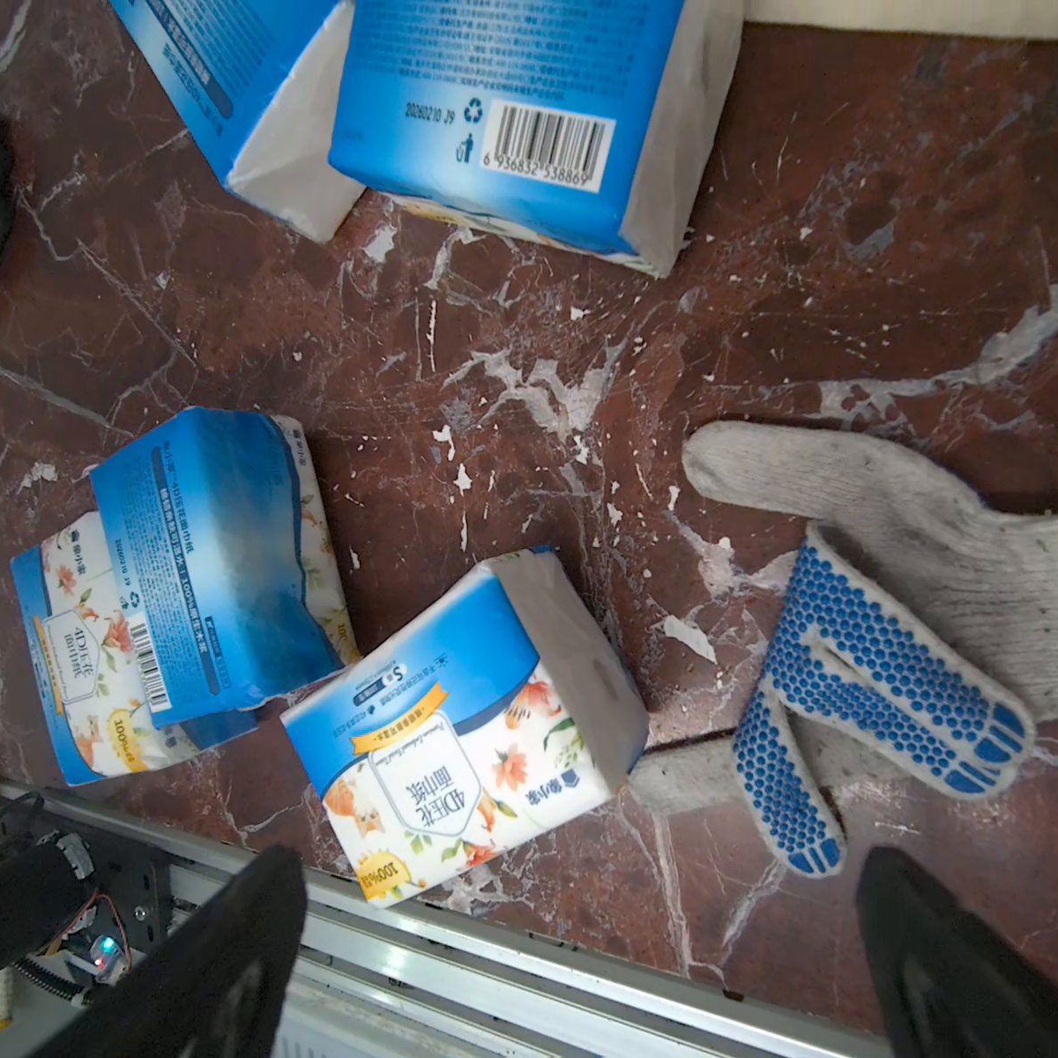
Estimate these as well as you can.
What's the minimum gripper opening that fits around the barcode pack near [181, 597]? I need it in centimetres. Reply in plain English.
The physical width of the barcode pack near [181, 597] comes out to 18.2 cm.

